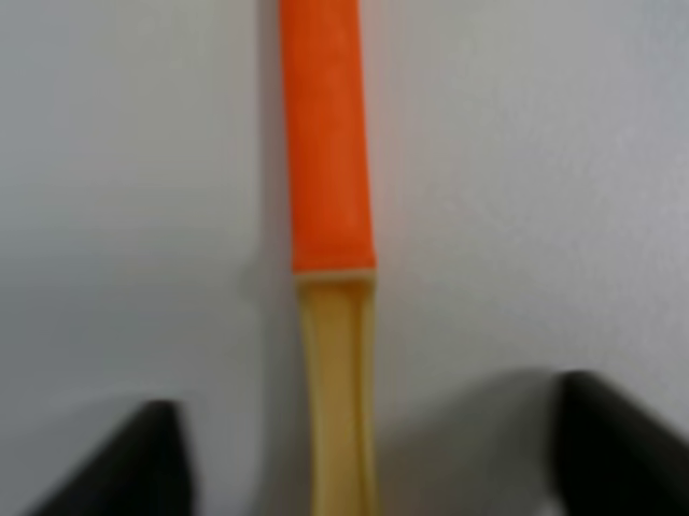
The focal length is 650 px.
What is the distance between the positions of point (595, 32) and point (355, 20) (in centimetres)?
4.3

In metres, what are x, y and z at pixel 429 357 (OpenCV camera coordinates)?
(0.015, 0.019, 0.118)

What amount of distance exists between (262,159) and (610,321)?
0.226ft

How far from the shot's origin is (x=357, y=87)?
0.386 feet

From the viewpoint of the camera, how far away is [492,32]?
12.0 centimetres

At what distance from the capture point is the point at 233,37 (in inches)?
4.88

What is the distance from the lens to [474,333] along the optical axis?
0.117 meters

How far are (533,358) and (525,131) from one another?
0.041 meters

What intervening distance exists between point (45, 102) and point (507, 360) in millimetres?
99

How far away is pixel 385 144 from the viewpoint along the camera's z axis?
120 mm

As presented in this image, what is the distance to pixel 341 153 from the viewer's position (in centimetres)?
11.6

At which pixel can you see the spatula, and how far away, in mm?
(325,162), 115 mm

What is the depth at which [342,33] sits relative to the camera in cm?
11.8

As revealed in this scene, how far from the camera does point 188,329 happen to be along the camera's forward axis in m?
0.122

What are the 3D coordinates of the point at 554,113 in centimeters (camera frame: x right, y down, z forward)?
(3.8, -2.5, 11.8)
